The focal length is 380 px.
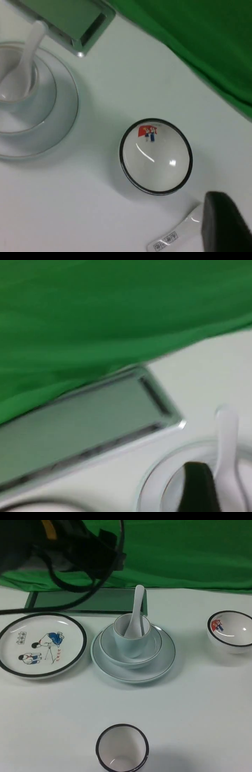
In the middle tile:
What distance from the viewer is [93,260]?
376 millimetres

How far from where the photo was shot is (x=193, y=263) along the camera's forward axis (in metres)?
0.430

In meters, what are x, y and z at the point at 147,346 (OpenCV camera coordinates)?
(0.028, -0.052, 0.498)

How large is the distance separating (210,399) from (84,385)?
0.538ft

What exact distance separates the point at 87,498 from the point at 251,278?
34.0 cm

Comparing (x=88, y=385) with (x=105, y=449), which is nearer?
(x=105, y=449)

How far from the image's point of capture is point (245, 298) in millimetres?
515

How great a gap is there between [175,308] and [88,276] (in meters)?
0.132

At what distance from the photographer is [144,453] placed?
1.427 feet

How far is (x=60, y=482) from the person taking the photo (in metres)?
0.420

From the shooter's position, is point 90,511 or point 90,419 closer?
point 90,511

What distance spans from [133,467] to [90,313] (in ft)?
0.583

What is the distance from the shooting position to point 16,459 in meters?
0.435

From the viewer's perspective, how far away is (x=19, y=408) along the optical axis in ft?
1.505

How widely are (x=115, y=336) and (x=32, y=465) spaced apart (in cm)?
17.8

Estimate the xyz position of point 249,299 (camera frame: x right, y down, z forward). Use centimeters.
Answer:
(17.0, -11.9, 52.0)

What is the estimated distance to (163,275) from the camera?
1.397 ft

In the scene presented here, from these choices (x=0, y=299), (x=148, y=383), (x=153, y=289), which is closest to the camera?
(x=0, y=299)

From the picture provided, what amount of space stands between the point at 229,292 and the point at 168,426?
19.2 centimetres

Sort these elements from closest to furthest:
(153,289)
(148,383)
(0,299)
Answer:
(0,299), (153,289), (148,383)

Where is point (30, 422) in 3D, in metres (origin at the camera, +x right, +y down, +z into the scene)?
(-0.115, 0.044, 0.465)

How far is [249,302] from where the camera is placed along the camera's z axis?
52.4 centimetres
